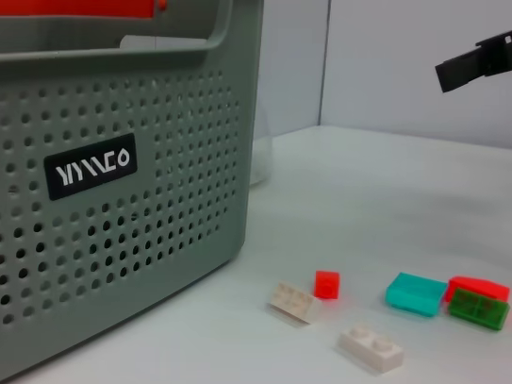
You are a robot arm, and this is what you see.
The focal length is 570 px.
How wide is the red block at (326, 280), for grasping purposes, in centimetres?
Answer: About 1.5 cm.
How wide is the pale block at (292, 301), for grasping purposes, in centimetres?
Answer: About 1.7 cm.
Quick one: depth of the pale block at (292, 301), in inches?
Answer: About 14.1 in.
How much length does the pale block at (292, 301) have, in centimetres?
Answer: 3.1 cm.
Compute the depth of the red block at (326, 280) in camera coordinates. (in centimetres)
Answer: About 37.9 cm.
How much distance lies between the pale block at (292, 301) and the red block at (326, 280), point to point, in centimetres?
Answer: I'd say 3.5 cm.
